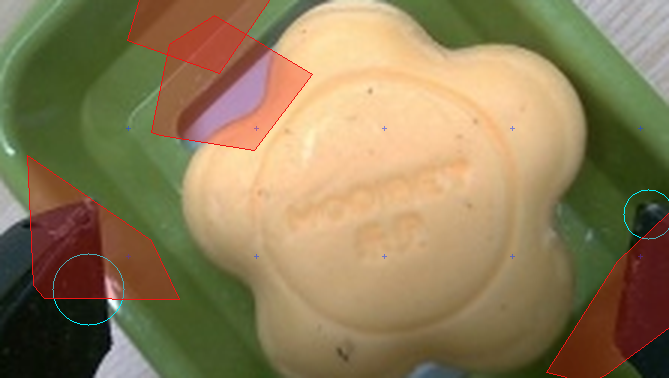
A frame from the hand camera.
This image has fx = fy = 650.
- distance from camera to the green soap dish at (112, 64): 13 centimetres.
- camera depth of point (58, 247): 8 centimetres.
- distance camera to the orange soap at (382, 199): 9 centimetres.
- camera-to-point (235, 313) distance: 13 centimetres.
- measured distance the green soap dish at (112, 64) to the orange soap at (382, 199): 7 centimetres.
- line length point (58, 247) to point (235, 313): 5 centimetres.
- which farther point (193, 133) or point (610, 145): Point (193, 133).
